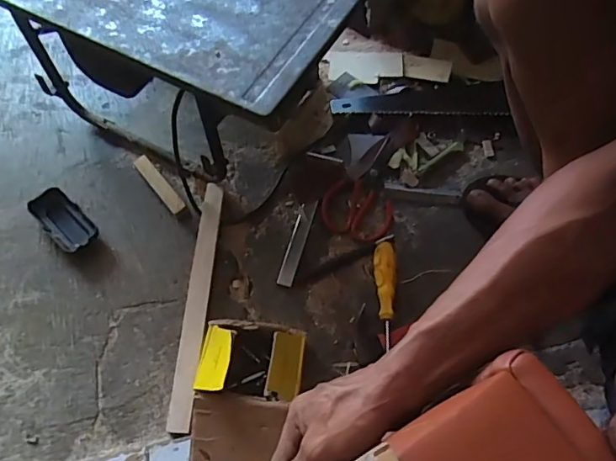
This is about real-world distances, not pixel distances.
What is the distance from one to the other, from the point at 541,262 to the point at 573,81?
14.9cm

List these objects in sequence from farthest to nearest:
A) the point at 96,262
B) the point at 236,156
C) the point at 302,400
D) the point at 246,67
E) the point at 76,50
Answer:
the point at 236,156 > the point at 96,262 > the point at 76,50 > the point at 246,67 > the point at 302,400

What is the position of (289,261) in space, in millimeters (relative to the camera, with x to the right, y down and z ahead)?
(-25, 42, 659)

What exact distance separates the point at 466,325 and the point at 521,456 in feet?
0.30

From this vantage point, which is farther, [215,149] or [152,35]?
[215,149]

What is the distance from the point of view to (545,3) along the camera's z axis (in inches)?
13.92

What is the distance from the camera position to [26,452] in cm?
55.9

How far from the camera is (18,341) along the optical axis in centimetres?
61.4

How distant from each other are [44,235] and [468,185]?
0.60 meters

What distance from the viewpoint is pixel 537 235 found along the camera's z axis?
35.3cm

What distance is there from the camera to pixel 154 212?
0.69m

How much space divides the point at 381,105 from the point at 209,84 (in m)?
0.35

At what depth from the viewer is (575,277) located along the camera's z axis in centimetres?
35.1

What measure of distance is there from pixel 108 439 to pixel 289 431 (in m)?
0.29

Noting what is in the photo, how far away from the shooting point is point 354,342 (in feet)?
1.98

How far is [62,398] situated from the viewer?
586 mm

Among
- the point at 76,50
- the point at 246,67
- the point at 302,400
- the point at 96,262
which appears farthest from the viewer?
the point at 96,262

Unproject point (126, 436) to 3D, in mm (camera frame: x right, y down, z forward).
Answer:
(-212, 240, 568)

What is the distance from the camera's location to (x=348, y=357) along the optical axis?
0.61 m

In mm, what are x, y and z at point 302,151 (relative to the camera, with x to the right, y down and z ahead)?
(-8, -122, 751)

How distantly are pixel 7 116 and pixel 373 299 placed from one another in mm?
644

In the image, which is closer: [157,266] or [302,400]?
[302,400]
